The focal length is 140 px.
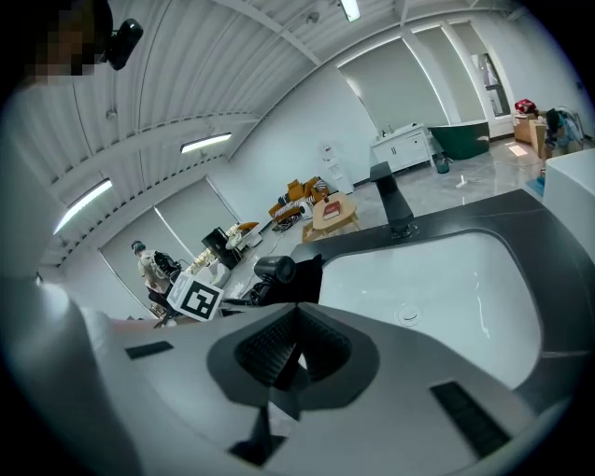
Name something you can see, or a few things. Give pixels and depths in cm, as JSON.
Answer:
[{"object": "bag", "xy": [305, 271], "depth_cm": 39.6}, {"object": "dryer", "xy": [275, 269], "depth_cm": 34.2}]

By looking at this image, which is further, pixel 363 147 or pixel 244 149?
pixel 244 149

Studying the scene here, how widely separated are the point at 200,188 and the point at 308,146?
3.353 m

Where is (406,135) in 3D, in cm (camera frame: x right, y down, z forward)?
(192.9, -179.1, 174.8)

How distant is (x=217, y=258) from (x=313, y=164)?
3.509 metres

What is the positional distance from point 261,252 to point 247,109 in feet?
11.140

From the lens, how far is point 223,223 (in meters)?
4.062

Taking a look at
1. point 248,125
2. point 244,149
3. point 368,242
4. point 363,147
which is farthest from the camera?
point 244,149

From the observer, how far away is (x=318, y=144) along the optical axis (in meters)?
2.912

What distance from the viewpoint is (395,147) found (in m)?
1.974

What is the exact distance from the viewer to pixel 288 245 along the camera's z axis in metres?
2.735

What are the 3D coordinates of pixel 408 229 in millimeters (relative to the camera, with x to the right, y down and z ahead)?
(277, -21, 296)

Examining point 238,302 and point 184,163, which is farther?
point 184,163

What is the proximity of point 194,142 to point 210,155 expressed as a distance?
1.879 m

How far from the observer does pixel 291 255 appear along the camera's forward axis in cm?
57.6

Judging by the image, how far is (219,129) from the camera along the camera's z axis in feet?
8.284

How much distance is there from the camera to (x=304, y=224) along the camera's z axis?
10.086 feet

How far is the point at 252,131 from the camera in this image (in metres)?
3.257
